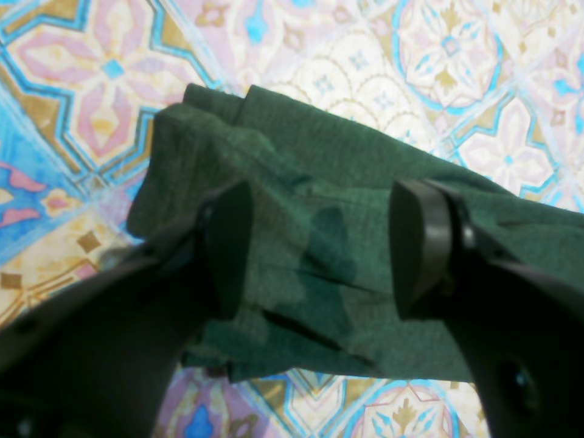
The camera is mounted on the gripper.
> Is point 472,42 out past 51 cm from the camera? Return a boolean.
False
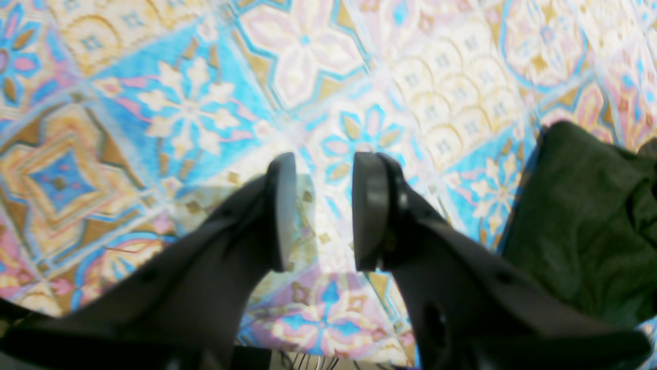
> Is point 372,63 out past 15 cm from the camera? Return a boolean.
True
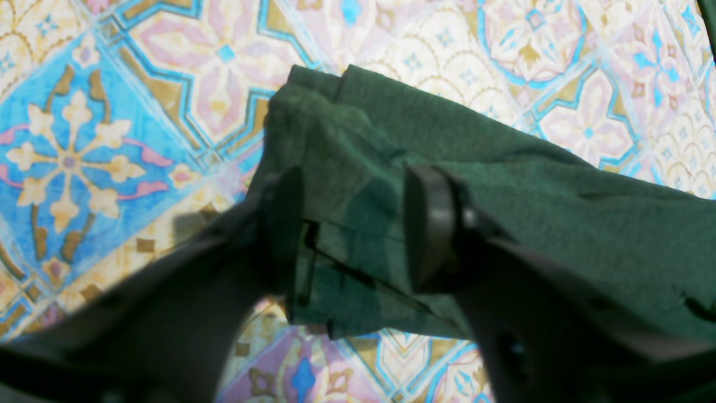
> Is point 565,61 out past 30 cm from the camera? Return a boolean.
False
